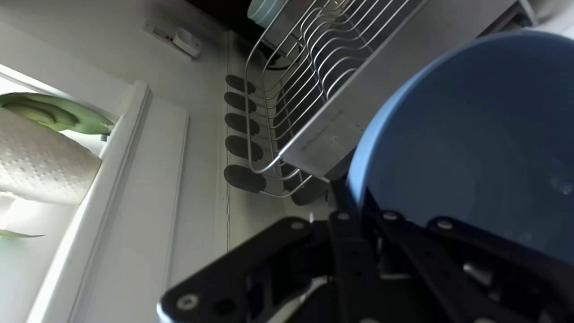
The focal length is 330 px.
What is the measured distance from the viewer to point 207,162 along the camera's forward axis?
1.761ft

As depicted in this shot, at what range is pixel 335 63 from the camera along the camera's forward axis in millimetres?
421

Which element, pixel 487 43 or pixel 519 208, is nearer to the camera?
pixel 487 43

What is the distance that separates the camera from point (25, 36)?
17.99 inches

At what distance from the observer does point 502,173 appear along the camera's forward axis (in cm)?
19.9

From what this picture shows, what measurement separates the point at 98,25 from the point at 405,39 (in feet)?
1.834

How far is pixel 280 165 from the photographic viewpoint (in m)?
0.390

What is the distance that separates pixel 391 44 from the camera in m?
0.286

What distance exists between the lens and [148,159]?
1.496ft

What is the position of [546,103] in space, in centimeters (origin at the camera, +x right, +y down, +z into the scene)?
(13.8, -3.2, 17.7)

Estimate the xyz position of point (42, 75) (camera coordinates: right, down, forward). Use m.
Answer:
(-0.324, -0.116, 0.433)

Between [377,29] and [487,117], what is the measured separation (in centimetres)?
29.6

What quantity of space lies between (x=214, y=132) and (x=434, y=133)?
47.3 centimetres

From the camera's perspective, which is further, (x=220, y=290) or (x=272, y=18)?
(x=272, y=18)

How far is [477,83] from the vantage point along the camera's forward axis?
6.85 inches

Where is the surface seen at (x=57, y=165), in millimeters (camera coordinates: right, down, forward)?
(-254, 3, 361)

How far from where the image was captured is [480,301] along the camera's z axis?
7.5cm

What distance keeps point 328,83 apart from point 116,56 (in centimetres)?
38.7

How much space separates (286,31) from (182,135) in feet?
0.860

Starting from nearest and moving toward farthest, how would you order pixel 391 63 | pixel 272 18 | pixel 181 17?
1. pixel 391 63
2. pixel 272 18
3. pixel 181 17

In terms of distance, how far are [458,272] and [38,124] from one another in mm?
439

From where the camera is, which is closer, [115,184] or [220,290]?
[220,290]

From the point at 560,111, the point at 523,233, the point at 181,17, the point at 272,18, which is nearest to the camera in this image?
the point at 560,111
